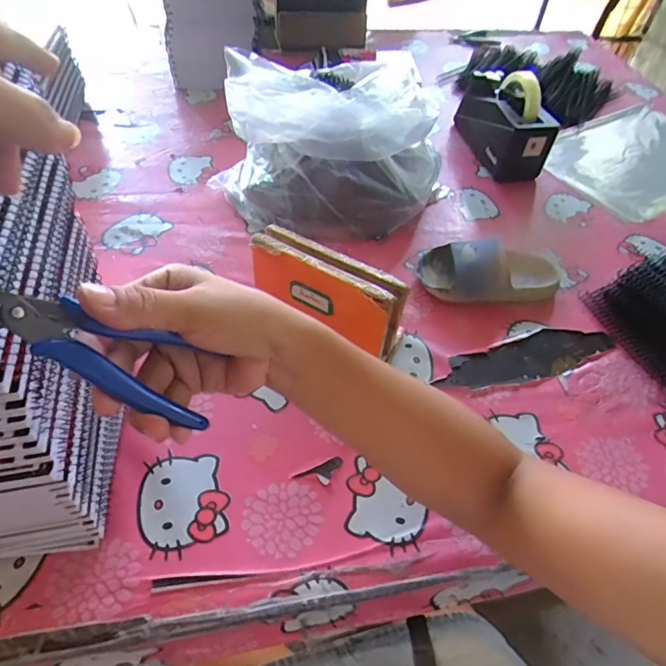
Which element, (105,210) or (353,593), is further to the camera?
(105,210)

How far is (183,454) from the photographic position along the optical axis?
42.3 centimetres

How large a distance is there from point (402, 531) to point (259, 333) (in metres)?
0.237

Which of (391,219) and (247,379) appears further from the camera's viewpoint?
(391,219)

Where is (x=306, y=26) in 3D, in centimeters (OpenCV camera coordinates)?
(-6.0, -67.9, 101.7)

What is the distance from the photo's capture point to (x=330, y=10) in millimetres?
1014

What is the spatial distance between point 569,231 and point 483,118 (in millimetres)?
245

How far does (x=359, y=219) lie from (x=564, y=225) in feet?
1.068

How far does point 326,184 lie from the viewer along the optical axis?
57.1 centimetres

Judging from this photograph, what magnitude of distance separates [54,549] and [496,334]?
482 millimetres

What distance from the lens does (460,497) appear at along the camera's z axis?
0.315 m

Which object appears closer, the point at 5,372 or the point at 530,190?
the point at 5,372

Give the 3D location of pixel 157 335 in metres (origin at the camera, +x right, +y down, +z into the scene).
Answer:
(-0.090, 0.002, 0.234)

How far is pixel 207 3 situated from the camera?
0.774m

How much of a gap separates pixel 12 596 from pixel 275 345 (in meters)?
0.292

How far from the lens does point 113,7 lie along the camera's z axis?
59.92 inches

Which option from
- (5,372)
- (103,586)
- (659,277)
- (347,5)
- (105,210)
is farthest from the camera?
(347,5)

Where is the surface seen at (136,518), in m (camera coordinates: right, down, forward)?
(-0.165, 0.155, 0.384)

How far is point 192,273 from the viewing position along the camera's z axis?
259 millimetres

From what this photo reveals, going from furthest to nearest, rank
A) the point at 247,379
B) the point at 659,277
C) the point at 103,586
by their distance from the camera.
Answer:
the point at 659,277
the point at 103,586
the point at 247,379

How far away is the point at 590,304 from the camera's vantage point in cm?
57.8

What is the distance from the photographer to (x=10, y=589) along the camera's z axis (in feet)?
1.140

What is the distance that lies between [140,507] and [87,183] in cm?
50.3
